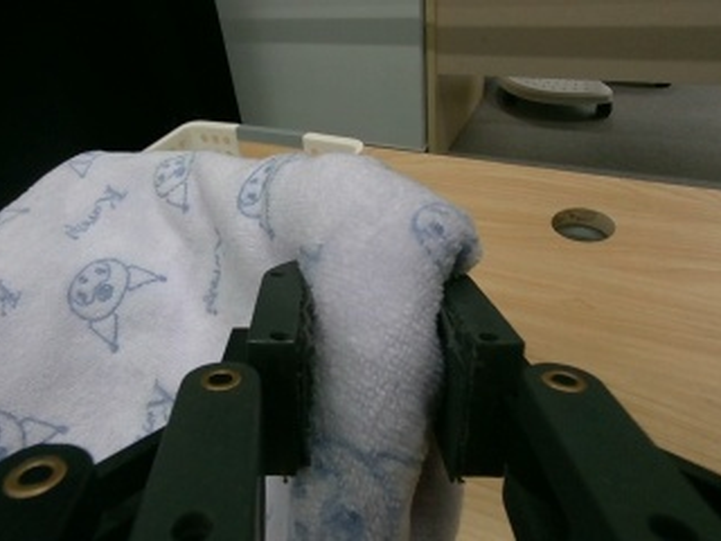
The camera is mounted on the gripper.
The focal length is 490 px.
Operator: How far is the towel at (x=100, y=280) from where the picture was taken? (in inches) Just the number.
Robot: 5.4
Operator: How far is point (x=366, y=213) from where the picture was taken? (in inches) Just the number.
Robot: 3.8
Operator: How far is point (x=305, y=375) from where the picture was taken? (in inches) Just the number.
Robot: 3.3
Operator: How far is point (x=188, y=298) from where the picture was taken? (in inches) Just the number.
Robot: 5.1
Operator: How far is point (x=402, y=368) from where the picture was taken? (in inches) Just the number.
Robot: 3.3
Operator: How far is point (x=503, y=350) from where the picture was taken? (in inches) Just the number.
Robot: 3.0
